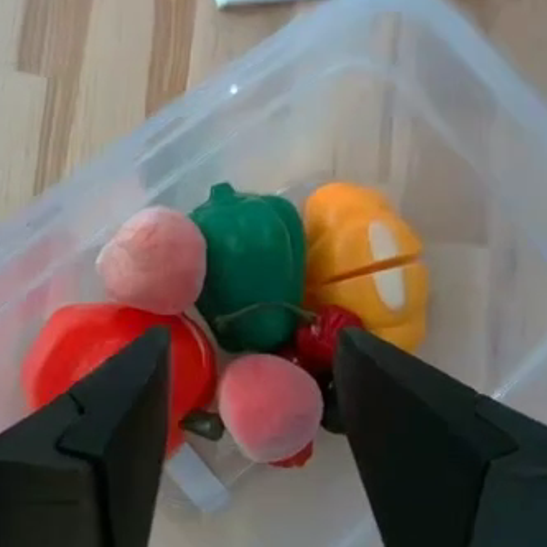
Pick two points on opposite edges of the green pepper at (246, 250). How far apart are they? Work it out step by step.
Physical span ≈ 5.2 cm
Opposite edges: (246, 193), (246, 351)
Span in pixels = 351 - 193 = 158 px
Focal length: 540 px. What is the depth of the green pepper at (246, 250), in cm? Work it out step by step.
Depth = focal length · physical span / span in pixels = 540 · 5.2 / 158 = 17.8 cm
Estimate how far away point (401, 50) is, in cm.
23.3
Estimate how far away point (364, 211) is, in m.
0.188
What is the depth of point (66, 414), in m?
0.067
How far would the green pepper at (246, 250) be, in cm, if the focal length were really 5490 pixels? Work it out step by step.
Depth = focal length · physical span / span in pixels = 5490 · 5.2 / 158 = 180.7 cm
